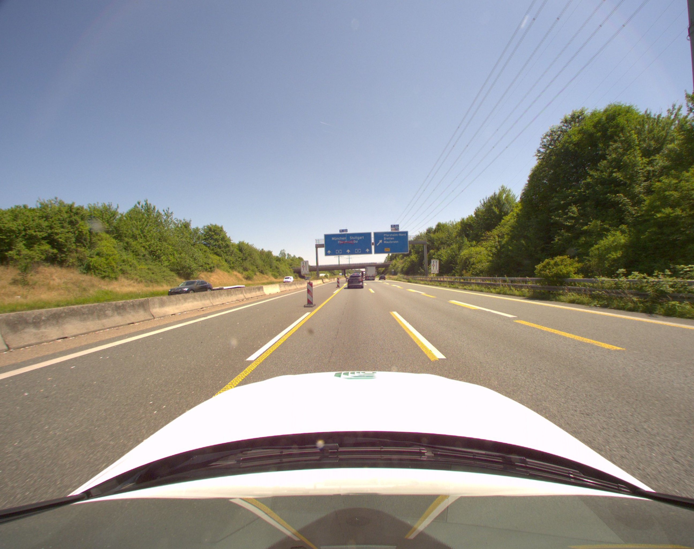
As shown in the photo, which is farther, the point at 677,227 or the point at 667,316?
the point at 677,227

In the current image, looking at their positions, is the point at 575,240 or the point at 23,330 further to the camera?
the point at 575,240

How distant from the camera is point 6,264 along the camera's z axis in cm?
2481

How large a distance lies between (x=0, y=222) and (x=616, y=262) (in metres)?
47.5

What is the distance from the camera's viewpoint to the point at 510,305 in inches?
484

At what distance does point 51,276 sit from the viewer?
87.6ft

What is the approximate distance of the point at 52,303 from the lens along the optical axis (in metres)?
21.3

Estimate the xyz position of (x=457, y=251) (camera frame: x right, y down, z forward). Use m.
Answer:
(16.67, -3.32, 41.12)

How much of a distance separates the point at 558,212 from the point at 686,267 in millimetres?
14141

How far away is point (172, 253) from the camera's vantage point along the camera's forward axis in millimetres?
47820

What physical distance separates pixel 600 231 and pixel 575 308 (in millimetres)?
10500

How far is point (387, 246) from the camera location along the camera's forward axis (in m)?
50.5

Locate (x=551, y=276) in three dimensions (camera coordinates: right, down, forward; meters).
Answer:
(11.19, 0.20, 14.59)

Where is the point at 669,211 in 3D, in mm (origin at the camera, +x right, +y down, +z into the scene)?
(14754, -2806, 12072)

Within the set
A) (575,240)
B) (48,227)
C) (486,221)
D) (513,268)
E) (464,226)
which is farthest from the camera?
(464,226)

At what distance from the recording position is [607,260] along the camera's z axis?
14.2 metres

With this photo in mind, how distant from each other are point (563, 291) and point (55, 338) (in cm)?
2004

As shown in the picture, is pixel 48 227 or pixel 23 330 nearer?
pixel 23 330

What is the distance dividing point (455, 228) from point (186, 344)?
6543cm

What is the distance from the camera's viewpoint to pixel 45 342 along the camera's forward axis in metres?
6.30

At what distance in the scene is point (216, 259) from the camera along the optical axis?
66333mm

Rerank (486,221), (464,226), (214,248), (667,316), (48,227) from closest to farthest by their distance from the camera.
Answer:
(667,316), (48,227), (486,221), (464,226), (214,248)

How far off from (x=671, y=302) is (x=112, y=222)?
54.0 meters
